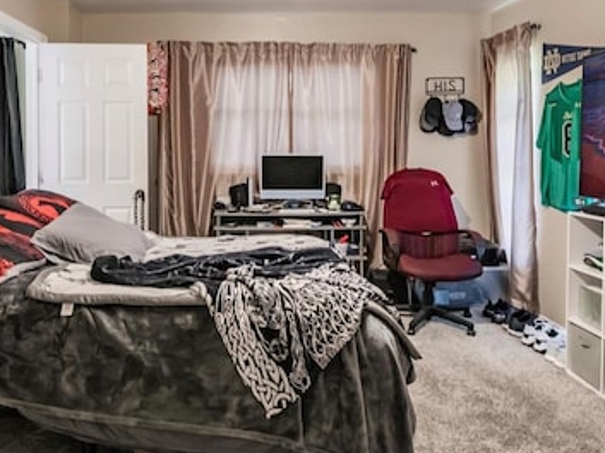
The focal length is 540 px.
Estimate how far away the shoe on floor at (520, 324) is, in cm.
377.9
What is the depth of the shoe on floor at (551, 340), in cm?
351.4
